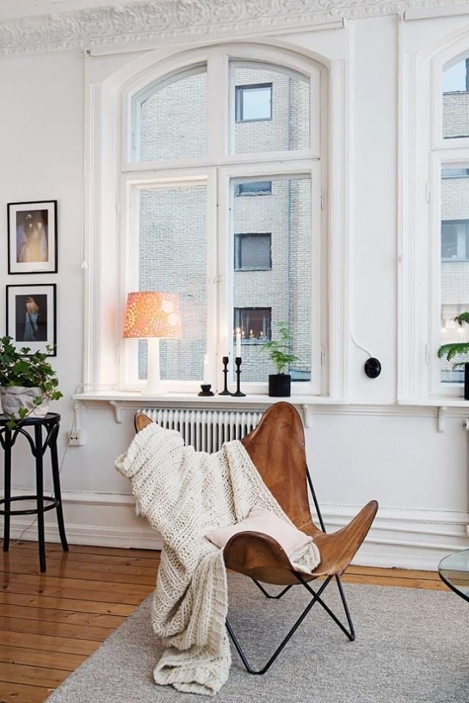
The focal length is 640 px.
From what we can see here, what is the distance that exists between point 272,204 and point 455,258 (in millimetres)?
1087

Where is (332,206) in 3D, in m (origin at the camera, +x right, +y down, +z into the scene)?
(0.54, -0.80, 3.56)

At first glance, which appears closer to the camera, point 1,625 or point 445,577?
point 445,577

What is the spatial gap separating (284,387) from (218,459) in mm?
883

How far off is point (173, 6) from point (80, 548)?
10.4ft

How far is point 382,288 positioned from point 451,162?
0.78m

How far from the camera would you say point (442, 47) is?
348 centimetres

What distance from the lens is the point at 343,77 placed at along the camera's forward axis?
355cm

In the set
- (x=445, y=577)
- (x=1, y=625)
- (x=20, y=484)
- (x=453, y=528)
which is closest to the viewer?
(x=445, y=577)

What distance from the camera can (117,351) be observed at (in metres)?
3.97

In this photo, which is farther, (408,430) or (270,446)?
(408,430)

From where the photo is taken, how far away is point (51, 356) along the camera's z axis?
3945 mm

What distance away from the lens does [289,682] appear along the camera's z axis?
2201 mm

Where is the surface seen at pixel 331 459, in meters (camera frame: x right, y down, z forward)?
(0.54, 0.60, 3.55)

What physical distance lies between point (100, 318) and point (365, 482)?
5.93 feet

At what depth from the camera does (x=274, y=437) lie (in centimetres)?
294

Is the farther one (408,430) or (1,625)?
(408,430)

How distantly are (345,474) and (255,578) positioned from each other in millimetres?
1319

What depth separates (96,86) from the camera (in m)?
3.89

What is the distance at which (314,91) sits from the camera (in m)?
3.71

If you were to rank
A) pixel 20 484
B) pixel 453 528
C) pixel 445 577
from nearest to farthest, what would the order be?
pixel 445 577 < pixel 453 528 < pixel 20 484

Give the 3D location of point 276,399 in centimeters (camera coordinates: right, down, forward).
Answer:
(23, 26, 353)

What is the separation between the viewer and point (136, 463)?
249 cm
